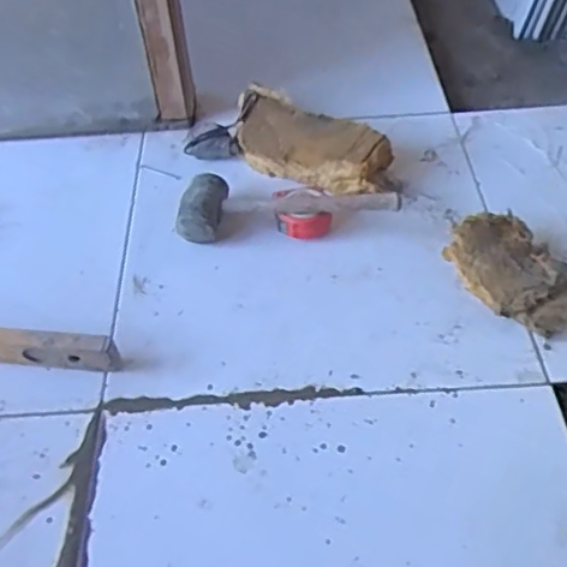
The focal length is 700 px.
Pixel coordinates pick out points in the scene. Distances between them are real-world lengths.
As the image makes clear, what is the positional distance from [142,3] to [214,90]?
23.4 centimetres

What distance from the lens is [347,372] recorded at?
821 mm

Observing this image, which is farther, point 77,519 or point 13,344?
point 13,344

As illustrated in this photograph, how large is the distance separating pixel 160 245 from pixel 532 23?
0.85 meters

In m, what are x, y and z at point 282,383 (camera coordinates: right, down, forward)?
(-0.001, 0.112, 0.814)

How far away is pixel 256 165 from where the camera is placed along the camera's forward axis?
1.04 metres

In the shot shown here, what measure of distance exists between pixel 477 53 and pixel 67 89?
0.75m

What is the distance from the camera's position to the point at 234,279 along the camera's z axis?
3.049 feet

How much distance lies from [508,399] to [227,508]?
32.5cm

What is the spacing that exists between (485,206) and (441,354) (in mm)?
264

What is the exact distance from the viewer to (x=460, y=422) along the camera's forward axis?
2.556ft

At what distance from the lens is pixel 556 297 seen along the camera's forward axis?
32.88 inches

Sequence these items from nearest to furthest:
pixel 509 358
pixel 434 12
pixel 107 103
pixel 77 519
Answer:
pixel 77 519, pixel 509 358, pixel 107 103, pixel 434 12

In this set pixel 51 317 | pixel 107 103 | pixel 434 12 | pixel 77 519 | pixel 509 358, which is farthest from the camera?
pixel 434 12

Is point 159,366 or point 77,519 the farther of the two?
point 159,366

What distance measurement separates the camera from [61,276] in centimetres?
125.3

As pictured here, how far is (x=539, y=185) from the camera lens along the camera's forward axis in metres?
1.00

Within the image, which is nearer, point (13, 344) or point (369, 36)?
point (13, 344)

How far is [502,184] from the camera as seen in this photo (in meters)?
1.00

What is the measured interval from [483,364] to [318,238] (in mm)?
267

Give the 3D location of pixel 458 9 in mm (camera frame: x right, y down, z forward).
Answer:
(365, -571, 1410)

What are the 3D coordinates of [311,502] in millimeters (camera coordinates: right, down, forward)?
(28, 215, 724)

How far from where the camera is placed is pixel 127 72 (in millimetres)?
1055
